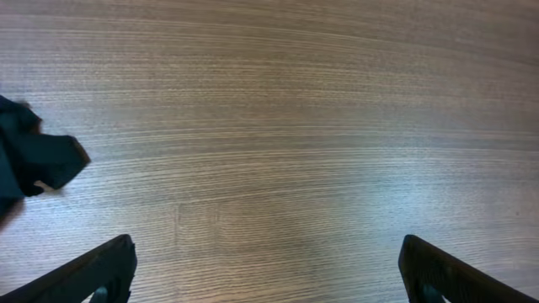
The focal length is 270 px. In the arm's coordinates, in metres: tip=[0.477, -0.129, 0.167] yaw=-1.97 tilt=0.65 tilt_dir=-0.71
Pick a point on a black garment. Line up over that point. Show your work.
Black garment: pixel (45, 158)
Going straight down, the gripper lands at: (228, 214)
Error right in the image ≈ -0.151 m
Error up in the image ≈ 0.047 m
Image right, in the arm's axes = (cos(yaw), sin(yaw)) = (cos(-1.97), sin(-1.97)) = (-0.389, -0.921)
Image up, in the arm's axes = (-sin(yaw), cos(yaw)) = (0.921, -0.389)
Move = error right × image right + error up × image up = -0.151 × (-0.389, -0.921) + 0.047 × (0.921, -0.389) = (0.102, 0.121) m
Goal = tip + move = (0.477, -0.129) + (0.102, 0.121) = (0.579, -0.008) m
Distance to move = √(0.102² + 0.121²) = 0.158 m
Lined up before moving (within 0.02 m)? 0.158 ≥ 0.02, so no
